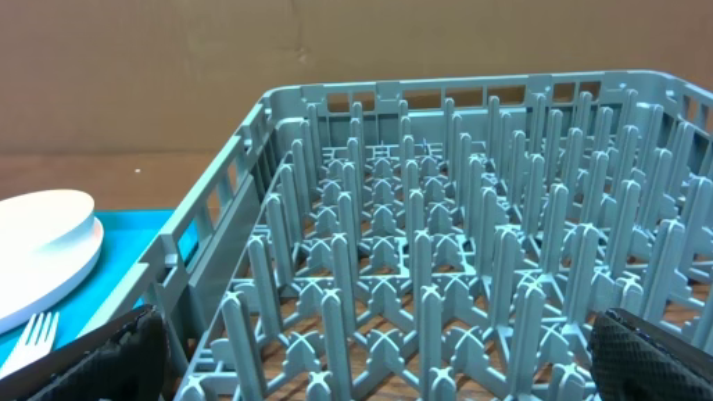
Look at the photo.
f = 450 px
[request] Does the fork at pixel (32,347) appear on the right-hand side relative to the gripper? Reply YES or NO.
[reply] NO
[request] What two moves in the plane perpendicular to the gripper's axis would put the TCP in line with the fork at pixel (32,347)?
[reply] left 24.9 centimeters; down 18.0 centimeters
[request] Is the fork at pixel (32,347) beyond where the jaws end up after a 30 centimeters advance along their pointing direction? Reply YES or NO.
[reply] NO
